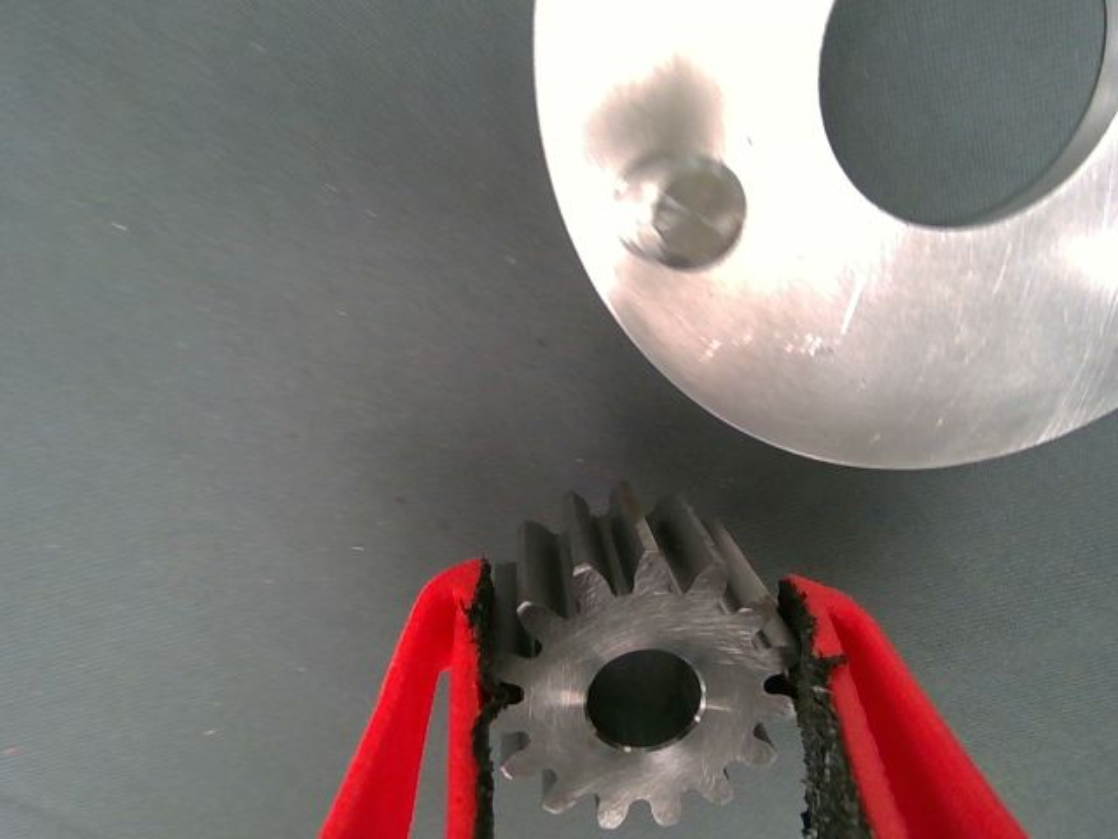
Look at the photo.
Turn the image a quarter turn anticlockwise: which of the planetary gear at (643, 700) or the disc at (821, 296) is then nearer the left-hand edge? the disc
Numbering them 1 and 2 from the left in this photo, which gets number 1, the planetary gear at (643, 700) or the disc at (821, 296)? the planetary gear
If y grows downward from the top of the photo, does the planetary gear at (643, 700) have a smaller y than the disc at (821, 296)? no
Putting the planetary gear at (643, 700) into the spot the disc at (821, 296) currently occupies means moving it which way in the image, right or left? right
